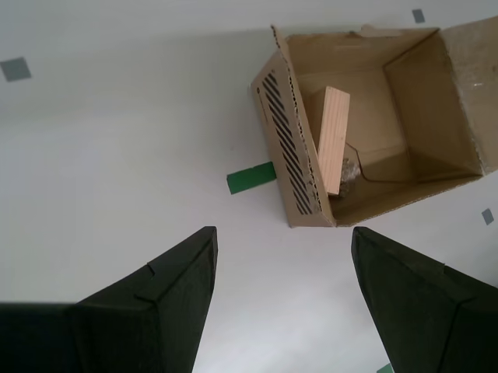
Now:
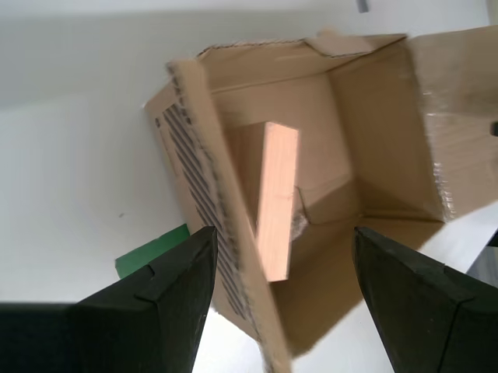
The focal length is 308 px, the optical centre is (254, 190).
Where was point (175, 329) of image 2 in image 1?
on the gripper
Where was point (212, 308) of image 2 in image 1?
[285, 228]
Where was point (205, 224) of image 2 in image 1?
[284, 151]
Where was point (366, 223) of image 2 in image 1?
[417, 187]
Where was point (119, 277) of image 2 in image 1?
[227, 190]
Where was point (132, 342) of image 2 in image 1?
on the gripper
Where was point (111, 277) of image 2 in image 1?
[223, 187]
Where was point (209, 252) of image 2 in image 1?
on the gripper
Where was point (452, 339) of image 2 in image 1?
on the gripper
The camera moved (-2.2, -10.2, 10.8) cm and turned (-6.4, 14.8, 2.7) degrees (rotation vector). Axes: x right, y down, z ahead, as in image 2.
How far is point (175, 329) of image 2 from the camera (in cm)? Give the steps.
Same point in image 1: it moves with the camera, so can't triangulate
Estimated depth ≈ 6.6 cm
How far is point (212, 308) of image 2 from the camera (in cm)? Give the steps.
Same point in image 1: (285, 228)
Lens distortion: small
Without the rotation = (285, 228) rotated by (6.4, -14.8, -2.7) degrees = (206, 194)
Disparity in y = 194 - 308 = -114 px
Pixels from centre = 194 - 190 = 4 px
Depth = (focal length · move down - pixels from centre · move ahead) / disparity = (308 · (-10.2) - 4 · 10.8) / (-114) = (-3141.6 - 43.2) / (-114) = -3184.8 / (-114) = 27.9 cm
